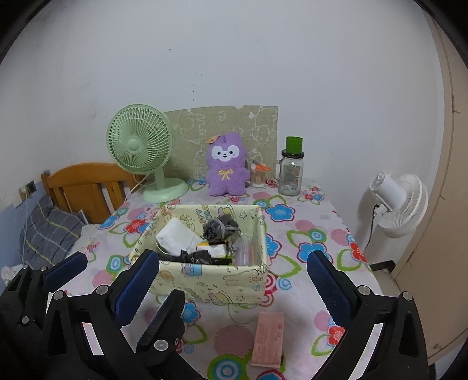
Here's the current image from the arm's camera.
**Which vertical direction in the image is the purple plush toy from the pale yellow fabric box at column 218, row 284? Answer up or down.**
up

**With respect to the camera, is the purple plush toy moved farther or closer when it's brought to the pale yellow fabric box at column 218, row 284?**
closer

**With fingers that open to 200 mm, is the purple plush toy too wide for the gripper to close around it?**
No

